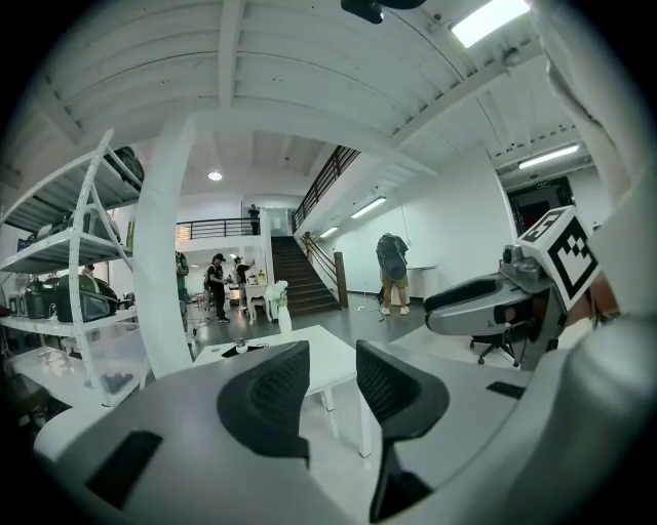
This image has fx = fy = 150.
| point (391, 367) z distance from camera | 2.5 inches. |
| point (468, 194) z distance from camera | 73.5 inches. |
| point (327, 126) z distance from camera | 52.0 inches. |
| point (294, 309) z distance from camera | 125.3 inches. |
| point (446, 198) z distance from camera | 88.1 inches. |
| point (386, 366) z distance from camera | 2.7 inches. |
